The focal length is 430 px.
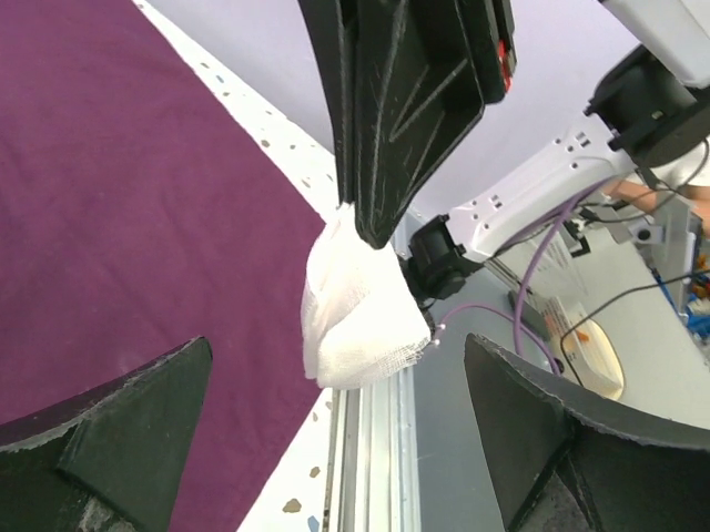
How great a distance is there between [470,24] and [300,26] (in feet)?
1.903

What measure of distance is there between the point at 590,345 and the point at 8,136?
4.752ft

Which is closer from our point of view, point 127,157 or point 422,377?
point 127,157

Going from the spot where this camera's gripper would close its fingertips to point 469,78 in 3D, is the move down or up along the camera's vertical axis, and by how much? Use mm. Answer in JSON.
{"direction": "up", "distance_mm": 98}

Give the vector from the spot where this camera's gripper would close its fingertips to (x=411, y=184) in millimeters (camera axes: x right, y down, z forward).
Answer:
(26, -56, 14)

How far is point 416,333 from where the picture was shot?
0.521ft

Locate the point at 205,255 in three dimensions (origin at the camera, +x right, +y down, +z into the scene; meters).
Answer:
(-0.156, -0.014, 0.431)

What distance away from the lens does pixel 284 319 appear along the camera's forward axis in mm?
461

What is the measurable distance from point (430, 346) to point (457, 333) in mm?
99

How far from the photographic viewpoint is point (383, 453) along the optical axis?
0.462m

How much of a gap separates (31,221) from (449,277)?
0.417m

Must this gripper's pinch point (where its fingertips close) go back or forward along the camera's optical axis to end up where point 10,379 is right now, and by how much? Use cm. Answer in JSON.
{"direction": "forward", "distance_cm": 11.9}

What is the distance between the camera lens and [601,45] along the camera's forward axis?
66.0cm

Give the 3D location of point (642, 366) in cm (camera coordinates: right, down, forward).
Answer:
(126.5, 43.6, 192.9)

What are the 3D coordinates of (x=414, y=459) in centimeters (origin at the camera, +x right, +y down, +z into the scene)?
(5.9, 21.4, 48.6)

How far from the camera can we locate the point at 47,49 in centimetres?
42.6

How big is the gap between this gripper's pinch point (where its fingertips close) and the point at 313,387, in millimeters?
308

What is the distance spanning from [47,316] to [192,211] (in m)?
0.181

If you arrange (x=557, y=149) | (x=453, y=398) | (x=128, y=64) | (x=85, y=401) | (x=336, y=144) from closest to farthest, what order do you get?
(x=85, y=401) < (x=336, y=144) < (x=557, y=149) < (x=128, y=64) < (x=453, y=398)

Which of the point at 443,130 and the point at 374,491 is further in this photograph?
the point at 374,491

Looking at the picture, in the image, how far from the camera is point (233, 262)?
452 mm

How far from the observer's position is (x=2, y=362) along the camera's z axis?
0.269 m

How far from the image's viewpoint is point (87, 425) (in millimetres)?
79

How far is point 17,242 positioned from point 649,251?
103.1 centimetres

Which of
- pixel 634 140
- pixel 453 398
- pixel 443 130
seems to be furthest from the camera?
pixel 453 398

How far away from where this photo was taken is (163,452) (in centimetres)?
11.0
